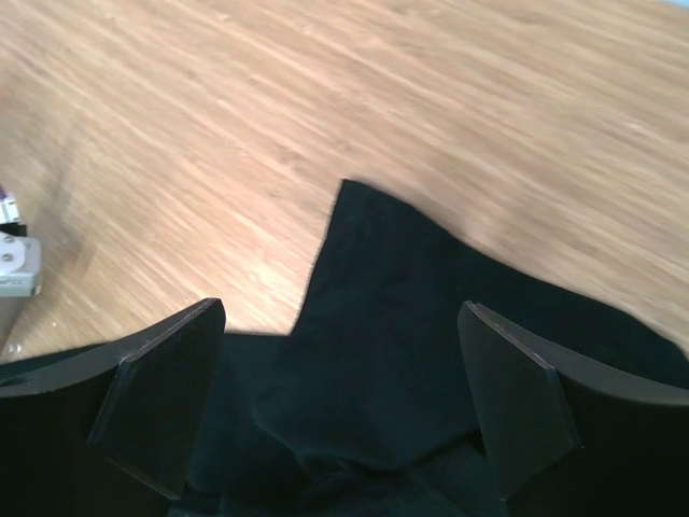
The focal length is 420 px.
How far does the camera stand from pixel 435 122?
0.245 metres

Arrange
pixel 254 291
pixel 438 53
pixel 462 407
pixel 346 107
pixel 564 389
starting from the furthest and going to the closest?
pixel 254 291 > pixel 346 107 > pixel 438 53 > pixel 462 407 > pixel 564 389

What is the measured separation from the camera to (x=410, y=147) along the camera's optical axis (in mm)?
250

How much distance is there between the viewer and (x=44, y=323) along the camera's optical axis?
360 millimetres

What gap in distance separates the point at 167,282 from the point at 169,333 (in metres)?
0.226

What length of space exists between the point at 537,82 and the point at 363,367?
188mm

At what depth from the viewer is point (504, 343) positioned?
0.107 meters

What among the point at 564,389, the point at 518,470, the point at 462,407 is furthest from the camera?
the point at 462,407

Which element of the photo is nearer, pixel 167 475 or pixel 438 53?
pixel 167 475

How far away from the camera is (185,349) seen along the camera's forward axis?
115mm

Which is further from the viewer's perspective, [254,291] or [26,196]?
[26,196]

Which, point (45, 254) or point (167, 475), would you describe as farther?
point (45, 254)

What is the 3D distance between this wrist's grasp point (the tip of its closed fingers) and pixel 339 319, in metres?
0.114

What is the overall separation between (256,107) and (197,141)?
53 mm

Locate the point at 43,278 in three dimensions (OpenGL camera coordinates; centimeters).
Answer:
(-26.1, -1.8, -35.9)

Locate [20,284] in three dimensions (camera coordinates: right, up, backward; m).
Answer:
(-0.235, -0.019, -0.301)

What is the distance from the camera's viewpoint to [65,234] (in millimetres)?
349

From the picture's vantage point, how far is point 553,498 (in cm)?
8.2

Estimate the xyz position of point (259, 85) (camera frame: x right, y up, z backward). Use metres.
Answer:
(-0.058, 0.117, -0.285)

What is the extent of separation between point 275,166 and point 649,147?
0.212 metres

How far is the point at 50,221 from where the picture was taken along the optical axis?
13.98 inches

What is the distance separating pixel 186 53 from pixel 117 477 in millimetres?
302

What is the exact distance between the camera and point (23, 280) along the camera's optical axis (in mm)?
300

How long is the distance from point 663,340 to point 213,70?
1.045ft

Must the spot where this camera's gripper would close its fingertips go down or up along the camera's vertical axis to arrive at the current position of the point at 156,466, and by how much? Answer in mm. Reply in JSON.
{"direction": "down", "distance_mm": 31}

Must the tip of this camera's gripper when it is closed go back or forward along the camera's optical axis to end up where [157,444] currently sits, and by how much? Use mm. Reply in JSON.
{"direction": "back", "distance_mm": 50}

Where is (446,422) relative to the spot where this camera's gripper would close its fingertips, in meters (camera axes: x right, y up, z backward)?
(0.053, -0.065, -0.063)
